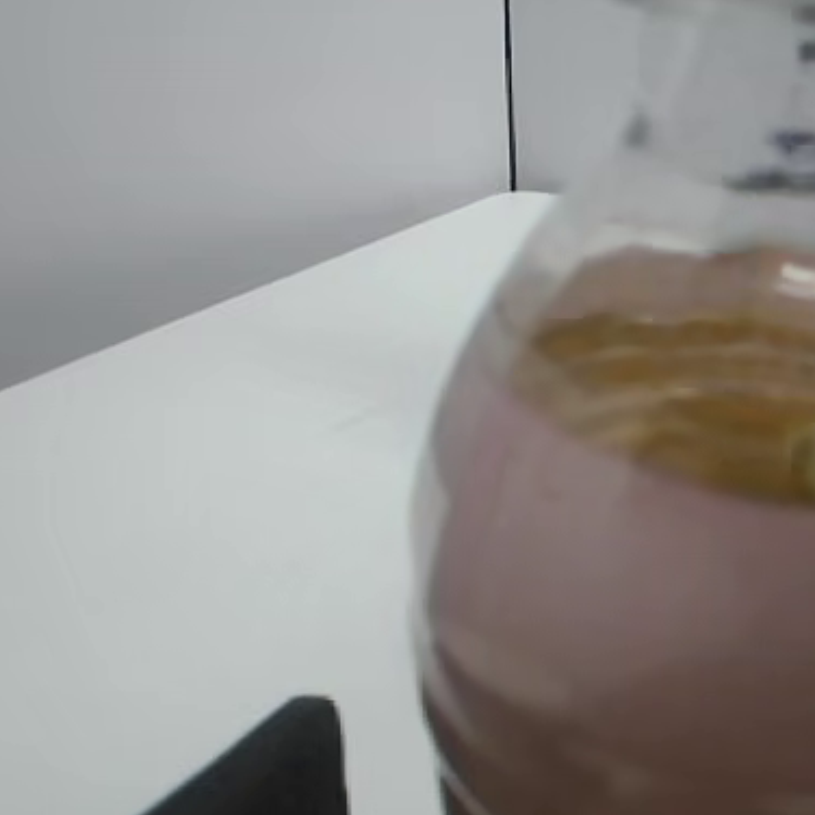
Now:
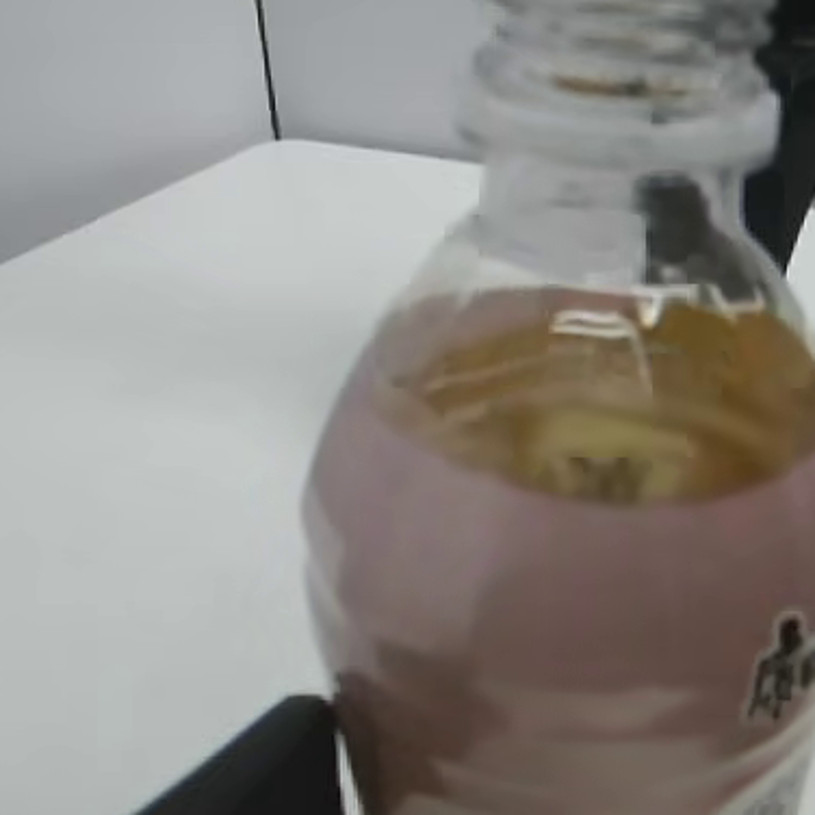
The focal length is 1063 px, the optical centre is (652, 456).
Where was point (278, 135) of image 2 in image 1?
[513, 188]
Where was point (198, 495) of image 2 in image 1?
[383, 522]
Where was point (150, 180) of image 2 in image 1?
[386, 227]
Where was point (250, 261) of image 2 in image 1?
[466, 302]
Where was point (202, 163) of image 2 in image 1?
[436, 213]
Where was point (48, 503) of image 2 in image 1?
[243, 517]
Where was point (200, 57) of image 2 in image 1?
[444, 112]
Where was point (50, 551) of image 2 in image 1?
[236, 564]
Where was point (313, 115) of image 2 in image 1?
[542, 172]
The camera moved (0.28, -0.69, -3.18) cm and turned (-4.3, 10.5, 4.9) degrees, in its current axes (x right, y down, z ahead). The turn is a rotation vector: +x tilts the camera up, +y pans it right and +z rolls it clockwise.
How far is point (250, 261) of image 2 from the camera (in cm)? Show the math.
In image 1: (466, 302)
Lens distortion: small
With the camera's turn undone = (466, 302) rotated by (4.3, -10.5, -4.9) degrees = (235, 235)
Disparity in y = 235 - 261 = -26 px
Pixels from centre = 235 - 456 = -221 px
Depth = (focal length * move down - pixels from centre * move ahead) / disparity = (1063 * (-0.69) - (-221) * (-3.18)) / (-26) = (-733.47 - 702.78) / (-26) = -1436.25 / (-26) = 55.2 cm
